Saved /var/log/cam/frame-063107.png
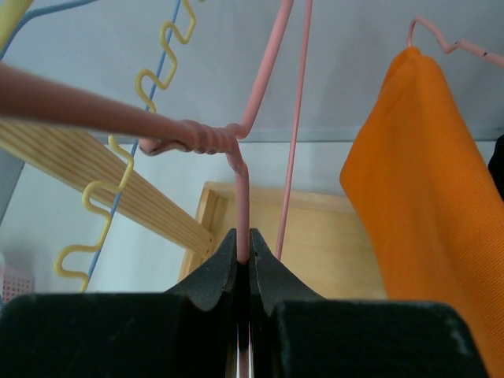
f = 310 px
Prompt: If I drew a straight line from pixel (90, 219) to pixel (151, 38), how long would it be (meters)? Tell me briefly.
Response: Straight line: 0.419 m.

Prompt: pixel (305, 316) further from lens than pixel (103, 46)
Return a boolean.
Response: false

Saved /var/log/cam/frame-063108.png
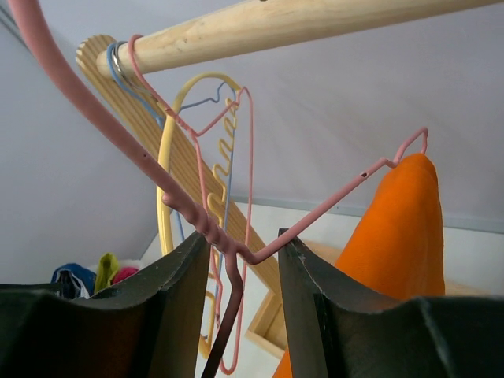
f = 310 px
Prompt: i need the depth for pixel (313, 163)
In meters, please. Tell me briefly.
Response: Estimated at 0.689 m.

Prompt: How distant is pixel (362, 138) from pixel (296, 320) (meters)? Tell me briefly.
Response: Straight line: 0.526 m.

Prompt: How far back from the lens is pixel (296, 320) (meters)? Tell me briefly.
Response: About 0.100 m from the camera.

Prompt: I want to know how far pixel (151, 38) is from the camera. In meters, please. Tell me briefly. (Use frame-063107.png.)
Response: Approximately 0.461 m.

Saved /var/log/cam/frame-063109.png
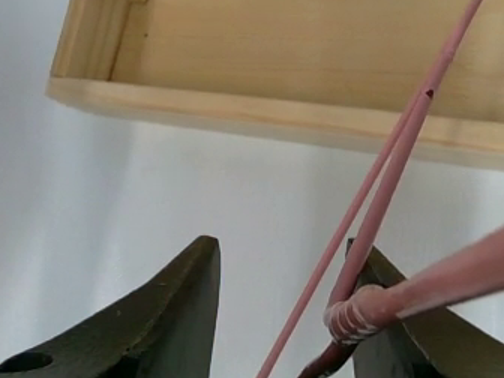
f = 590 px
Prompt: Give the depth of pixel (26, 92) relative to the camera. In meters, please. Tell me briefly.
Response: 0.527 m, roughly.

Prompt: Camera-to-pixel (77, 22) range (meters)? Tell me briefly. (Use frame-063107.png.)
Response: 0.445 m or so.

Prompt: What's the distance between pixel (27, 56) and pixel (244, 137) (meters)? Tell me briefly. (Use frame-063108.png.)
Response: Around 0.587 m.

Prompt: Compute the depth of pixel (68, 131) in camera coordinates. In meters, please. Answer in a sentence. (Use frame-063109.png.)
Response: It's about 0.496 m away.

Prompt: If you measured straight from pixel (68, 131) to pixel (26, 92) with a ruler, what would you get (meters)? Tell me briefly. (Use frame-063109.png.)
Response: Approximately 0.067 m.

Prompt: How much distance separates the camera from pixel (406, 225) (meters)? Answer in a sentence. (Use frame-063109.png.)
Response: It's about 0.354 m away.

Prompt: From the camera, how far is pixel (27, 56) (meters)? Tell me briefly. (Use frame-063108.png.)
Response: Maybe 0.765 m.

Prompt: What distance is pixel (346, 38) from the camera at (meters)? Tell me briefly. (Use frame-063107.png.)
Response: Roughly 0.426 m from the viewpoint.

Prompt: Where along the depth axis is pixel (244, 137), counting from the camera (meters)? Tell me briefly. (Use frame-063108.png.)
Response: Maybe 0.721 m.

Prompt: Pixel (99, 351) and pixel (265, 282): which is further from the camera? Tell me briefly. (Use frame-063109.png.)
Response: Looks like pixel (265, 282).

